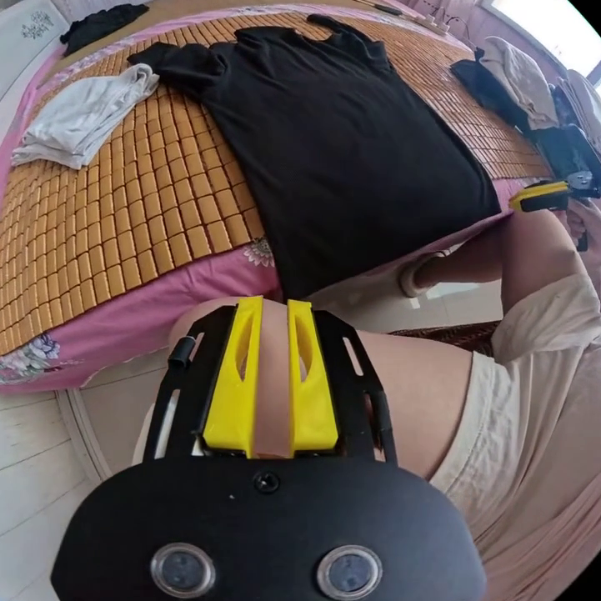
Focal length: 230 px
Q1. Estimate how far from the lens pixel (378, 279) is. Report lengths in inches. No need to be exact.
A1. 40 inches

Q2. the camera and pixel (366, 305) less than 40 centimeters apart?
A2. no

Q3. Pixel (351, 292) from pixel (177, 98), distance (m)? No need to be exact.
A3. 0.90 meters

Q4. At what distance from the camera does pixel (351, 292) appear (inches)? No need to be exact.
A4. 39 inches

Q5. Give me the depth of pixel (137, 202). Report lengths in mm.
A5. 308 millimeters

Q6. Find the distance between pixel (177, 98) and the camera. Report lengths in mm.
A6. 350 millimeters

